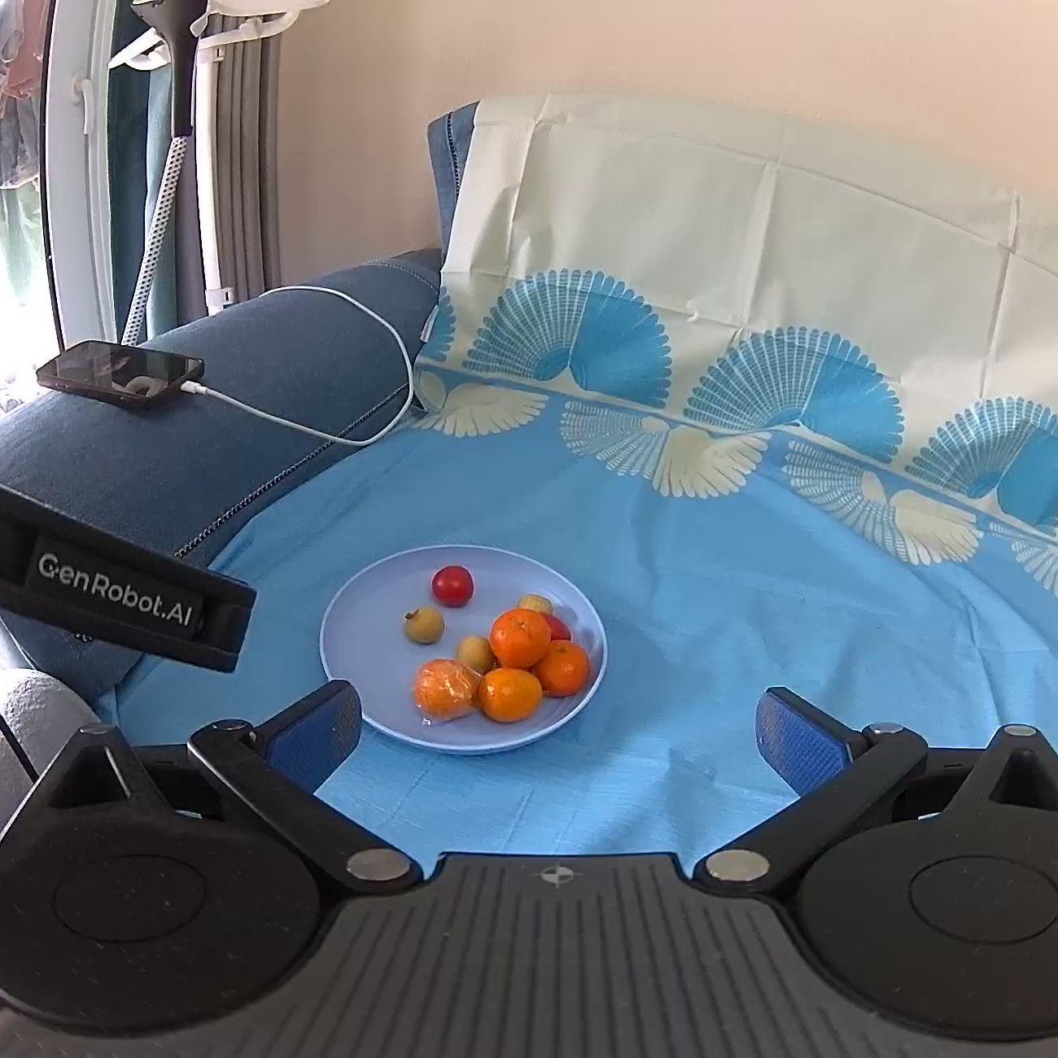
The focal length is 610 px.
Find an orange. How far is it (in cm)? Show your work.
Pixel: (509, 692)
Endpoints: (478, 695), (542, 695)
Span in pixels = 542 − 478 = 64 px
True span ≈ 4.0 cm
Distance = focal length × true span / span in pixels = 610 × 4.0 / 64 = 38.1 cm
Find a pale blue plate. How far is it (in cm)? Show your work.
Pixel: (369, 652)
Endpoints: (321, 649), (606, 649)
Span in pixels = 606 − 321 = 285 px
True span ≈ 19.3 cm
Distance = focal length × true span / span in pixels = 610 × 19.3 / 285 = 41.3 cm
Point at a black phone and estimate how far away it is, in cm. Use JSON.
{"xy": [133, 376], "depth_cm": 37.9}
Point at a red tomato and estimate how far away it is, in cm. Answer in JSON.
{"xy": [450, 585], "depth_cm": 44.9}
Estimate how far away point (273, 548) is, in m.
0.489
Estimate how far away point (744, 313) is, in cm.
66.7
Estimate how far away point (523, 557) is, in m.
0.519
